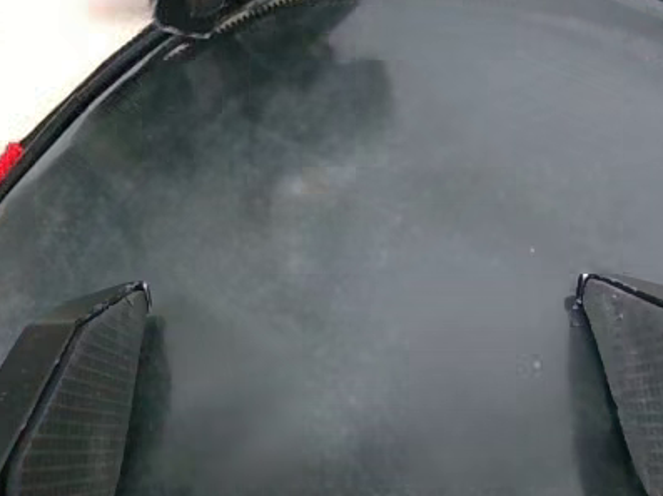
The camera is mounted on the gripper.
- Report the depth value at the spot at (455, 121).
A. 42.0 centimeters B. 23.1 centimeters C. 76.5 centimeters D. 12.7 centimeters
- D.
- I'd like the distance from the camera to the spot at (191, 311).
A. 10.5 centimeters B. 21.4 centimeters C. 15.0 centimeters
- A.
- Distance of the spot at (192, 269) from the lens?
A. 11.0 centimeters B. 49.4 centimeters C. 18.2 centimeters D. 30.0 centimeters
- A.
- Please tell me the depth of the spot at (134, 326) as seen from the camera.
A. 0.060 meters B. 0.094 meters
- B.
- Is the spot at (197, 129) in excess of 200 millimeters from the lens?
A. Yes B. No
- B.
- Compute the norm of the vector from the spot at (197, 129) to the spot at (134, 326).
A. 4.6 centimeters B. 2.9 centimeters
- A.
